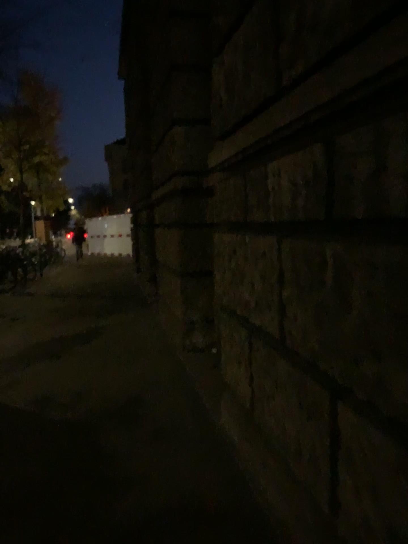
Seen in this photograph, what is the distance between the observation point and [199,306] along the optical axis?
4.80m

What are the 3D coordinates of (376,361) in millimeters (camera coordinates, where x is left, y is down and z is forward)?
(-460, 253, 1213)

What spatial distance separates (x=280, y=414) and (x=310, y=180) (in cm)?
103

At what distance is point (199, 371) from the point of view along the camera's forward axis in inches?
158

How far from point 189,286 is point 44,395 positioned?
1.79 metres

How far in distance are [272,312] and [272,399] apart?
0.40m

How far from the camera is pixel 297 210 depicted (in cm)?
171

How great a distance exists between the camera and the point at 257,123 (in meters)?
1.87

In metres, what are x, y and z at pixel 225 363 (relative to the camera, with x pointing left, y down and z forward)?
(-0.14, 0.61, 2.85)

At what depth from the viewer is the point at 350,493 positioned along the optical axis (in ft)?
4.58

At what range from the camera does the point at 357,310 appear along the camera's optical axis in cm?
131

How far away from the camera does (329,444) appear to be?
1528 millimetres

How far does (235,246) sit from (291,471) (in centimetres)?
120

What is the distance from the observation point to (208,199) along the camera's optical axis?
4336 millimetres

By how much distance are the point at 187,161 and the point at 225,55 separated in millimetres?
2014

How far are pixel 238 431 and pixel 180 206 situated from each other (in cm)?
255

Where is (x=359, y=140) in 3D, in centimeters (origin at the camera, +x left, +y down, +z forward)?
(-43, -35, 126)

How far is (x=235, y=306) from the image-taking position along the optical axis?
103 inches
